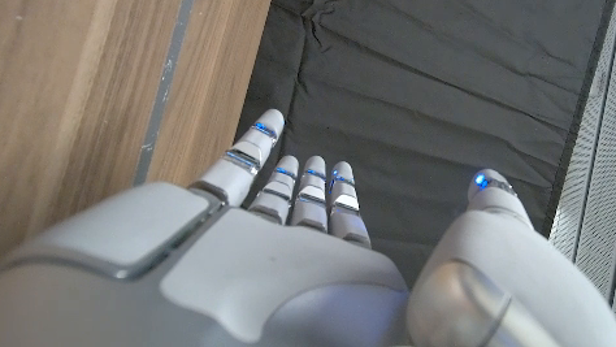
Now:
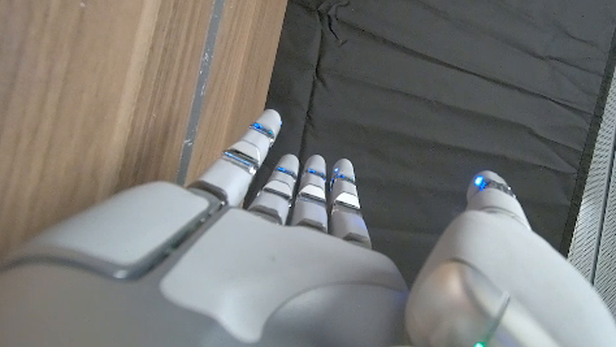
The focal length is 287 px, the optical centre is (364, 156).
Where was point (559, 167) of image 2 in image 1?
[535, 180]
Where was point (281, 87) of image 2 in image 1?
[261, 91]
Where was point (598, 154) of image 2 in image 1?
[576, 168]
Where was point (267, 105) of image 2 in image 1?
[245, 109]
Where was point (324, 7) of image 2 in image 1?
[308, 13]
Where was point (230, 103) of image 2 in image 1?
[199, 107]
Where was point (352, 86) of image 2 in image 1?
[334, 93]
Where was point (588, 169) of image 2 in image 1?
[562, 184]
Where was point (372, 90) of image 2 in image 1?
[353, 97]
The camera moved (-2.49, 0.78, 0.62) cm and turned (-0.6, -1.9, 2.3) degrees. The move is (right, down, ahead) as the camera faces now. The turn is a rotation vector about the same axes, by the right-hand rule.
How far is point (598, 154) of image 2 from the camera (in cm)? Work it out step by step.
In image 1: (576, 168)
Lens distortion: small
Corrected for the turn = (576, 168) rotated by (0.6, 1.9, -2.3) degrees = (591, 156)
Shift in x = 591 - 598 = -7 px, too small to triangulate
Depth by eye ≈ 146.1 cm
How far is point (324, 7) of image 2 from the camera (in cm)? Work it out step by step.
In image 1: (308, 13)
Lens distortion: small, but non-square pixels can throw off triangulation
Depth by eye ≈ 58.6 cm
